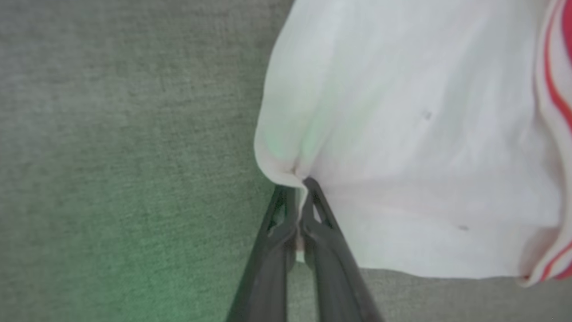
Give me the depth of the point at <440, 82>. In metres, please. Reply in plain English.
Close to 0.091 meters.

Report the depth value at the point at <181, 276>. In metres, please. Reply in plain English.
0.096 meters from the camera.

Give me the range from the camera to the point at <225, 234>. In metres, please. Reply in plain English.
Maybe 0.094 meters.

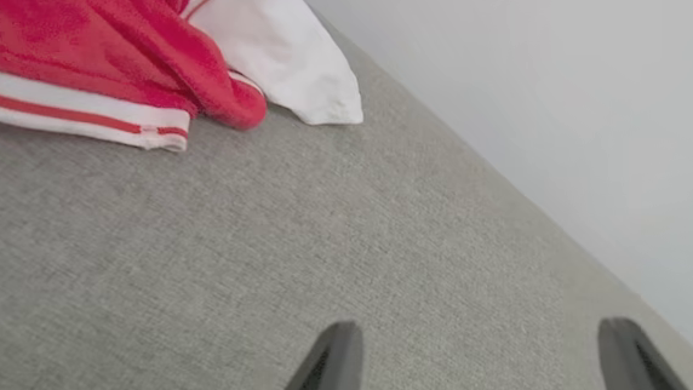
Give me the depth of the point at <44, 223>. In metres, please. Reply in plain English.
Close to 0.204 meters.

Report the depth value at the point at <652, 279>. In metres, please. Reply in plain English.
0.664 meters from the camera.

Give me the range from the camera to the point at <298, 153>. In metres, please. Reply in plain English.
Maybe 0.297 meters.

